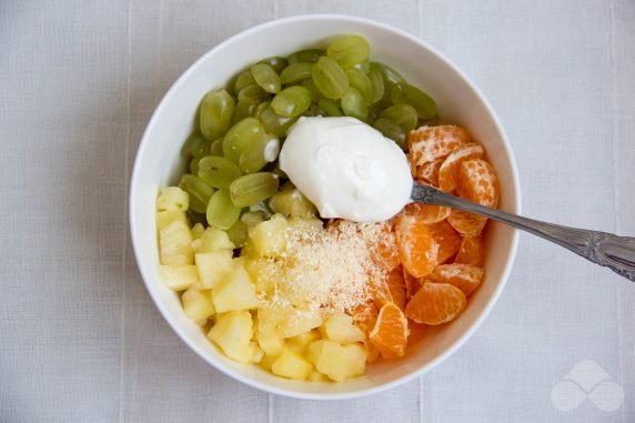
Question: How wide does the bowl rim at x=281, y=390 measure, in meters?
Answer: Best guess: 0.197 m.

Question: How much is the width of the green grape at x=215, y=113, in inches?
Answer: That'd be about 0.7 in.

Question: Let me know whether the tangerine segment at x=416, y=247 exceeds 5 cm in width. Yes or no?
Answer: no

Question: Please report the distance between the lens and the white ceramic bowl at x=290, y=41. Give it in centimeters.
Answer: Roughly 52.3 cm from the viewpoint.

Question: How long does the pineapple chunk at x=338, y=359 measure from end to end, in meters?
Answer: It's 0.032 m long.

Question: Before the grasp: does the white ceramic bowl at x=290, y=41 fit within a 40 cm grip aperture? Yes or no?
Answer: yes

